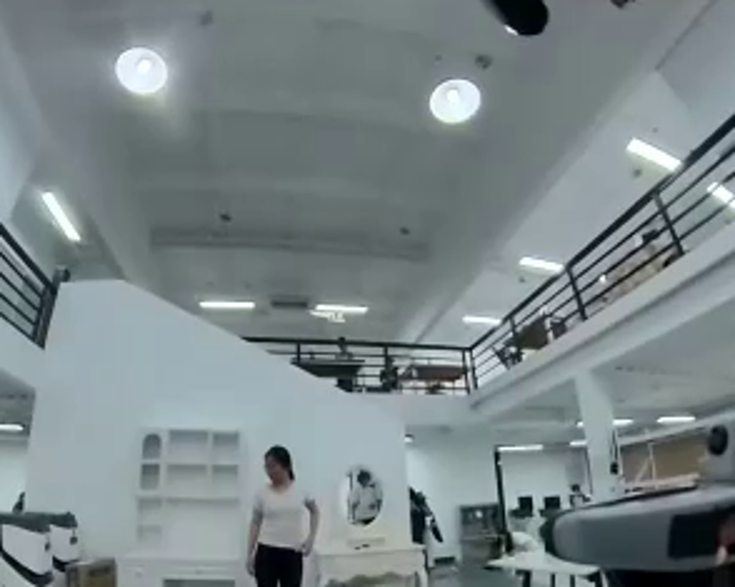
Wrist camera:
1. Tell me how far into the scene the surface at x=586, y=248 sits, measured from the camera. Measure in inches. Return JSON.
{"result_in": 160.0}
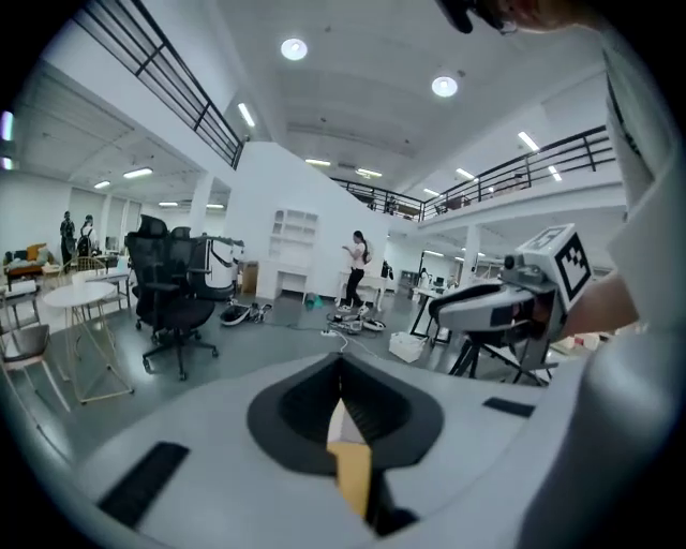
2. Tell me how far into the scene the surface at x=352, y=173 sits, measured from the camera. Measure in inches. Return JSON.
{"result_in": 291.8}
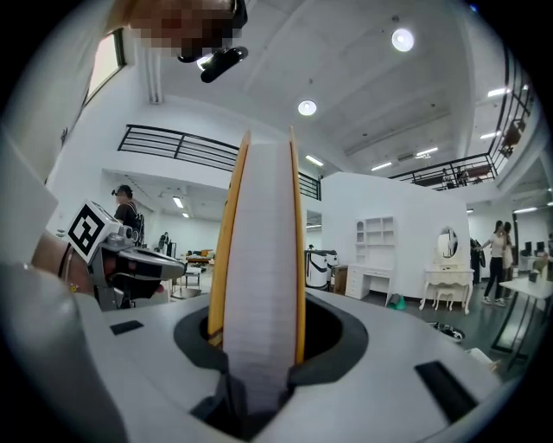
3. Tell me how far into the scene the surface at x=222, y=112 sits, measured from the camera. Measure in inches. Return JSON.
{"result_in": 118.0}
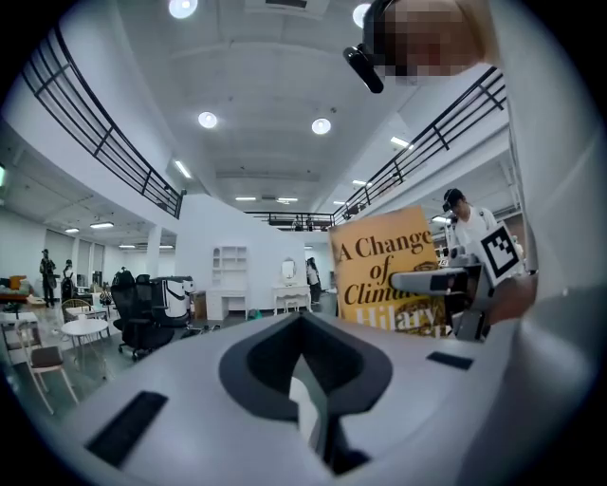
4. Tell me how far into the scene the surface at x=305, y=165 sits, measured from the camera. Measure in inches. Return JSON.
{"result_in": 247.6}
